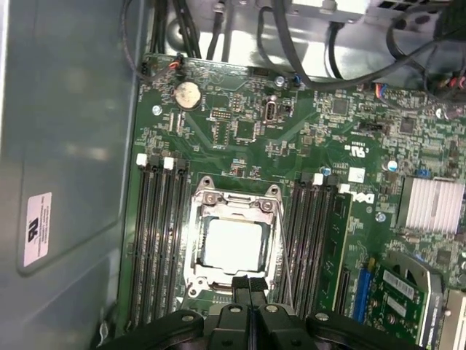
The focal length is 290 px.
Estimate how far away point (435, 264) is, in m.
0.251
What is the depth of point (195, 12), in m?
0.246
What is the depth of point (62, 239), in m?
0.153
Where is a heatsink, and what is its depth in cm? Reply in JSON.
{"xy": [435, 204], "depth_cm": 23.7}
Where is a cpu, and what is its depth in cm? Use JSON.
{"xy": [233, 245], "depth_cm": 23.8}
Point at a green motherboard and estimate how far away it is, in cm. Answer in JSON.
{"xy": [328, 139], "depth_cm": 24.1}
